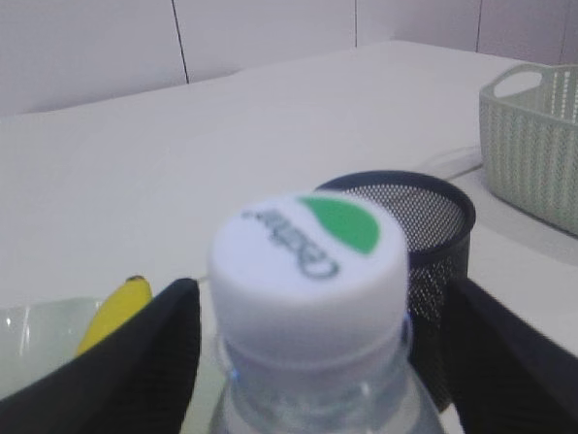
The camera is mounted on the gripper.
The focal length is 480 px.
The gripper must shift which way to line up with the plate at pixel [29, 329], left or right? Return JSON. Answer: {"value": "left"}
Distance the end effector must still advance to draw even with the banana at pixel [109, 313] (centimetres)? Return JSON. Answer: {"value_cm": 8.6}
What forward advance puts the fingertips level with the plate at pixel [29, 329] (centimetres)? Return JSON. Answer: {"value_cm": 10.9}
